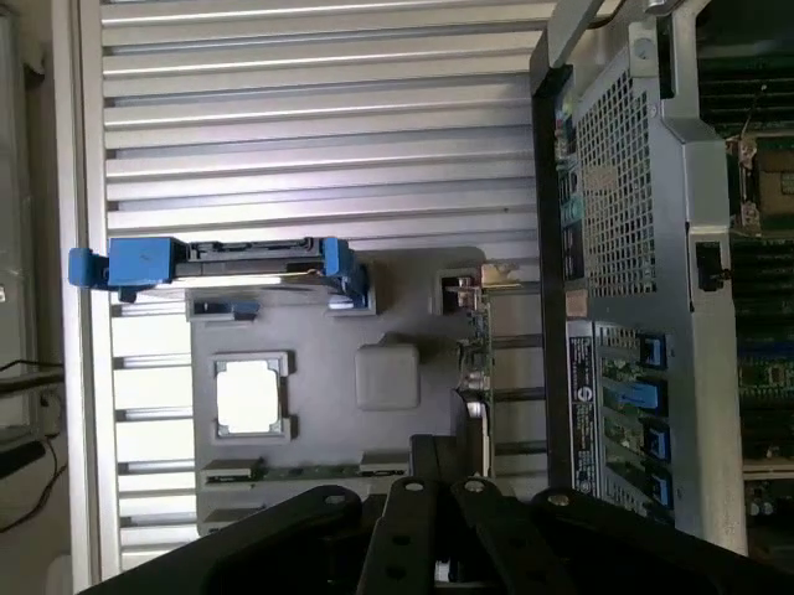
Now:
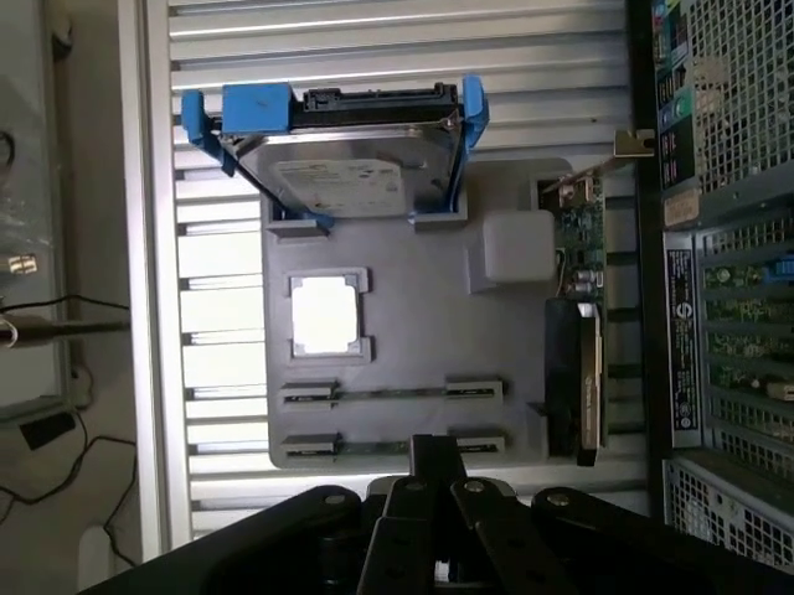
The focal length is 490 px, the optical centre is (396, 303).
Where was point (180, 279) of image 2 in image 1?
[114, 359]
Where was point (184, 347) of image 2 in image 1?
[118, 424]
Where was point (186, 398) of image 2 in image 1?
[119, 472]
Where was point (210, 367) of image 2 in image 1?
[143, 442]
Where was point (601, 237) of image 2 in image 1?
[488, 343]
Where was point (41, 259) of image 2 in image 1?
[10, 289]
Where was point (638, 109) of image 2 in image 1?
[542, 205]
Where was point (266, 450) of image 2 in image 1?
[194, 522]
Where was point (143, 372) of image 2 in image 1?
[77, 447]
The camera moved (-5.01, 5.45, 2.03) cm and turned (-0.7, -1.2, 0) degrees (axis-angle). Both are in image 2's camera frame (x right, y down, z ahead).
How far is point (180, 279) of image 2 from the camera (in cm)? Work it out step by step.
Match in image 1: (114, 359)
Lens distortion: small
With the camera's turn undone = (114, 359) rotated by (0.7, 1.2, 0) degrees = (128, 352)
Disparity in y = 352 - 279 = 73 px
Pixels from centre = 352 - 303 = 49 px
Depth = (focal length * move down - pixels from centre * move ahead) / disparity = (490 * 5.45 - 49 * 2.03) / 73 = (2670.5 - 99.47) / 73 = 2571.03 / 73 = 35.2 cm
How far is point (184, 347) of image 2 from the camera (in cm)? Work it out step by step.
Match in image 1: (118, 424)
Lens distortion: small
With the camera's turn undone = (118, 424) rotated by (0.7, 1.2, 0) degrees = (132, 416)
Disparity in y = 416 - 347 = 69 px
Pixels from centre = 416 - 303 = 113 px
Depth = (focal length * move down - pixels from centre * move ahead) / disparity = (490 * 5.45 - 113 * 2.03) / 69 = (2670.5 - 229.39) / 69 = 2441.11 / 69 = 35.4 cm
